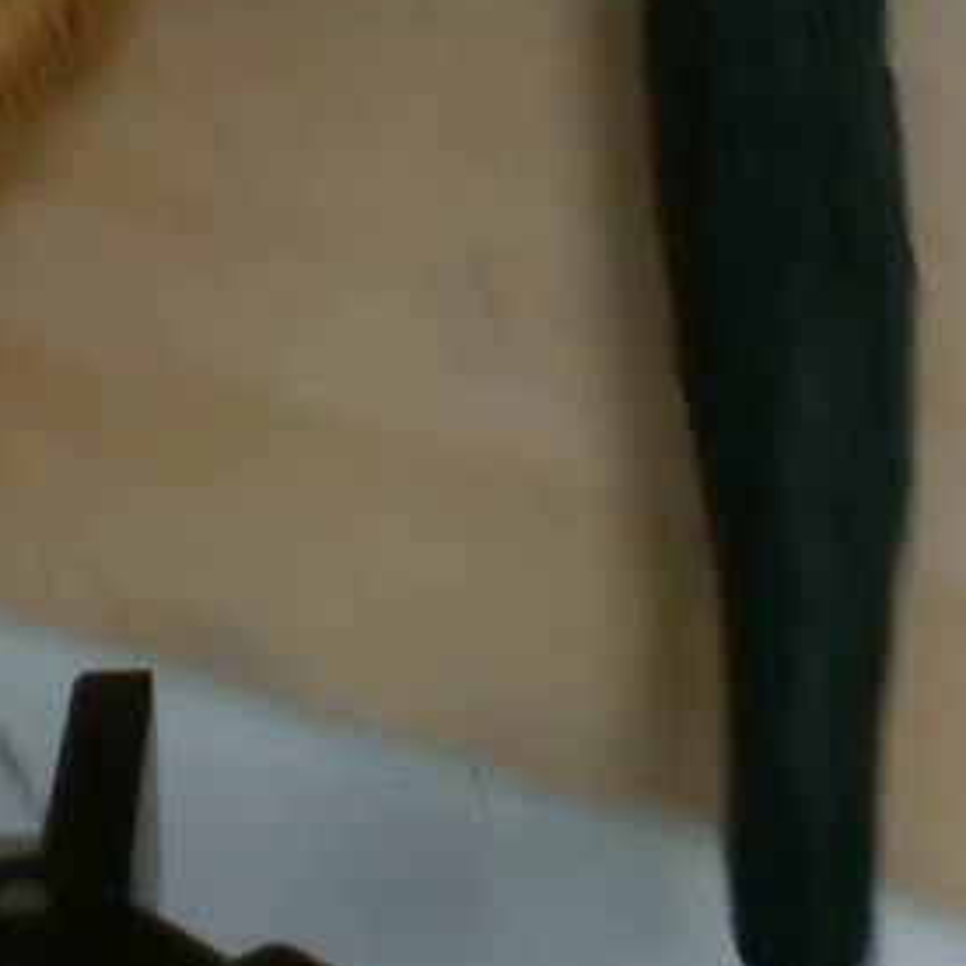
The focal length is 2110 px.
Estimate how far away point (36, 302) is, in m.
0.35
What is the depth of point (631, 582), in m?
0.32
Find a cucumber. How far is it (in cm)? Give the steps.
Position in the image: (782, 313)
Opposite edges: (678, 354), (916, 338)
Apparent size = sqrt((916 - 678)^2 + (354 - 338)^2) = 239 px
Actual size ≈ 3.2 cm
Distance = focal length * actual size / apparent size = 2110 * 3.2 / 239 = 28.3 cm
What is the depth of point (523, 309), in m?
0.34
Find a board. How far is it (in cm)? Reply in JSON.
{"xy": [341, 348], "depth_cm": 33.9}
